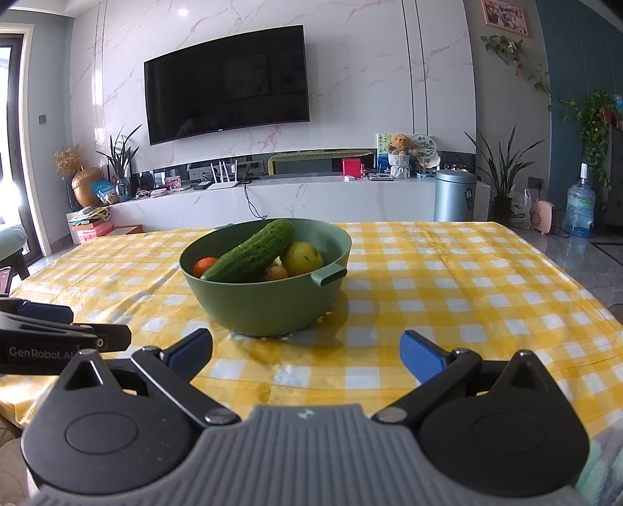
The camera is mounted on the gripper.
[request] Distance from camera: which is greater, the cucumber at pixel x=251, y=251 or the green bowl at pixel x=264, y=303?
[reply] cucumber
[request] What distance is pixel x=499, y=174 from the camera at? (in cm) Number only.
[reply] 165.0
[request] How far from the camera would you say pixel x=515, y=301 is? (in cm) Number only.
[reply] 30.3
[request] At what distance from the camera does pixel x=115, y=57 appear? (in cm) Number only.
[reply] 155.7
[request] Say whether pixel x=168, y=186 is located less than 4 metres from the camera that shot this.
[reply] yep
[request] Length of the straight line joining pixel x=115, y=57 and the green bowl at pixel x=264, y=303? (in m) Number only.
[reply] 2.682
